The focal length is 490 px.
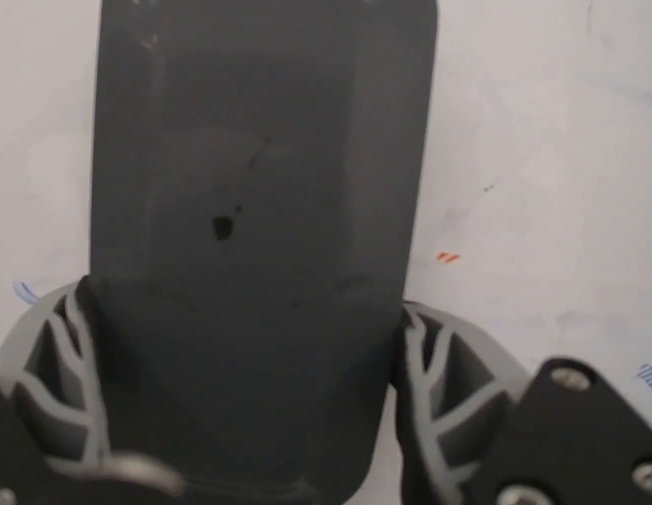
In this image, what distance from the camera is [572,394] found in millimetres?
80

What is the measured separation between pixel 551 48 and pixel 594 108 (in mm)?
16

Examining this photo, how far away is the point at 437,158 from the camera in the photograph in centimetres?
10.4

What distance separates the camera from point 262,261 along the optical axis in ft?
0.304

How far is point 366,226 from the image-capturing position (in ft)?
0.304

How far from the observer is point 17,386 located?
2.86 inches

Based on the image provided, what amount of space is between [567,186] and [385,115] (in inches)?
1.87

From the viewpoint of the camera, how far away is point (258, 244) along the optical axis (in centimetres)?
9.1

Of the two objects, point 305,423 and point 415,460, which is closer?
point 415,460

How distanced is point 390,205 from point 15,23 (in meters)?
0.093

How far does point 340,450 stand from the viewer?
0.351 feet

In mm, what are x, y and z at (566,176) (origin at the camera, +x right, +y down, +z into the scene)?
(51, -15, 104)

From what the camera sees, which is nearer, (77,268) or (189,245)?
(189,245)

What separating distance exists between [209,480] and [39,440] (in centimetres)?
4.4

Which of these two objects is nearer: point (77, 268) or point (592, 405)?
point (592, 405)

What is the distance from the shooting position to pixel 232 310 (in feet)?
0.315

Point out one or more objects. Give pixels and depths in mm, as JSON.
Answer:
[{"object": "dark grey eraser", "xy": [259, 149], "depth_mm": 84}]

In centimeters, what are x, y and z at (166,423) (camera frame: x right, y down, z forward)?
(-3.3, 3.7, 10.5)
